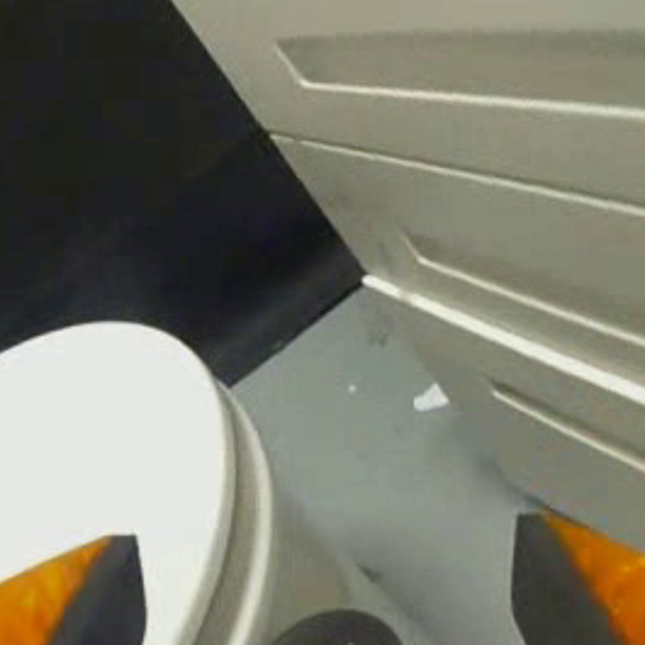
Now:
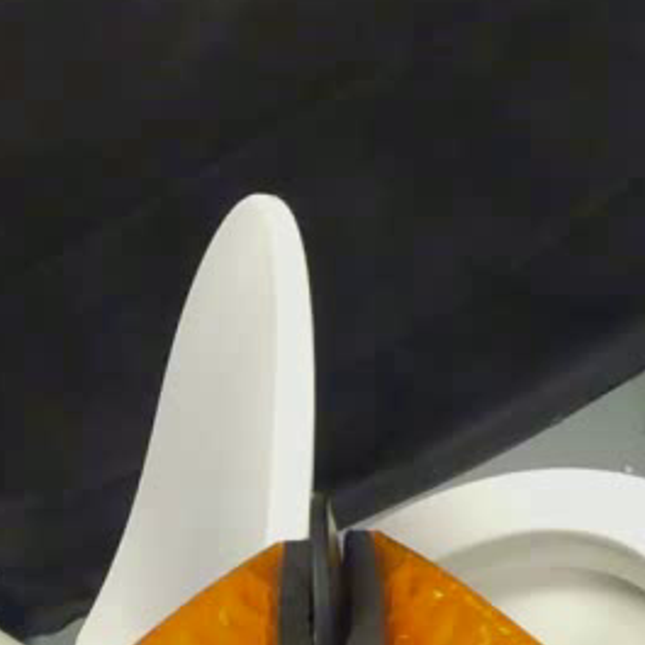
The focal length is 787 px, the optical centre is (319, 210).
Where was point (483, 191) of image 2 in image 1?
[120, 106]
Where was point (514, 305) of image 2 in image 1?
[186, 226]
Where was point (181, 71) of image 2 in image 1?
out of view
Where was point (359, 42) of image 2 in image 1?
out of view
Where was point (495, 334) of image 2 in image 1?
[173, 260]
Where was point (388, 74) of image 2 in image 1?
out of view
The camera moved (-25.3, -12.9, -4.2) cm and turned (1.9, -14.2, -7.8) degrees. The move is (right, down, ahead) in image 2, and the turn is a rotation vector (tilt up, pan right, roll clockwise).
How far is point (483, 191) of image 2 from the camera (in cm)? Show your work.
Same point in image 1: (120, 106)
Lens distortion: too large to triangulate
Estimated depth ≈ 127.7 cm
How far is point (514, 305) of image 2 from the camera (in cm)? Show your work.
Same point in image 1: (186, 226)
Lens distortion: too large to triangulate
Estimated depth ≈ 138.7 cm
